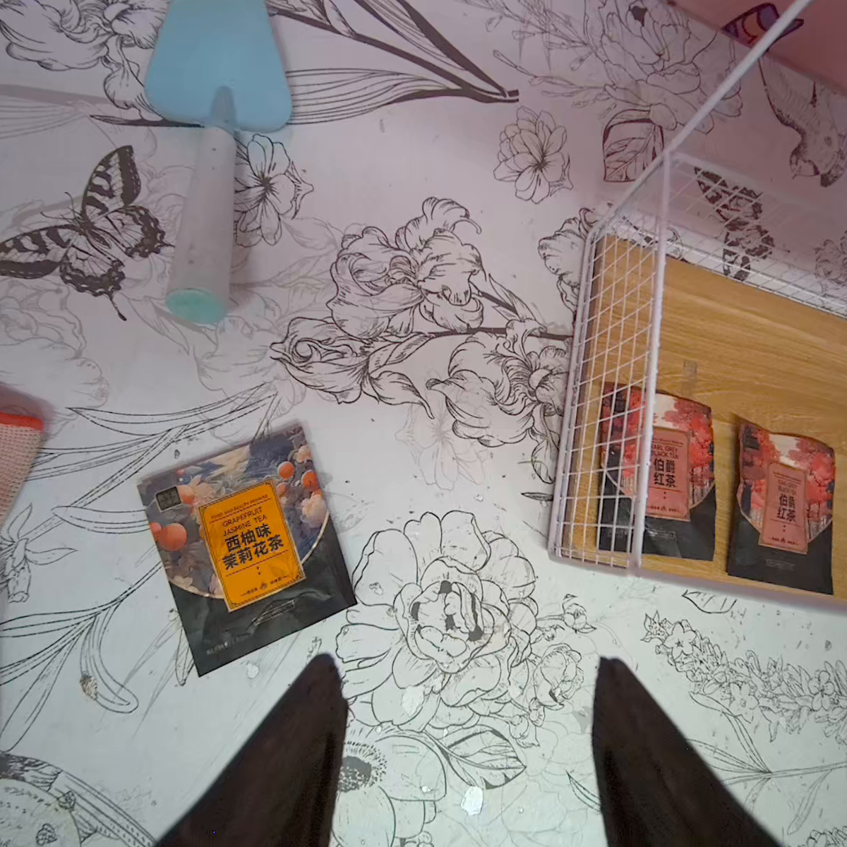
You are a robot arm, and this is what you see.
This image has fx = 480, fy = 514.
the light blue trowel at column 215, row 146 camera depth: 247 millimetres
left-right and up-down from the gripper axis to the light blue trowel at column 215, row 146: left: 133 millimetres, up: 93 millimetres
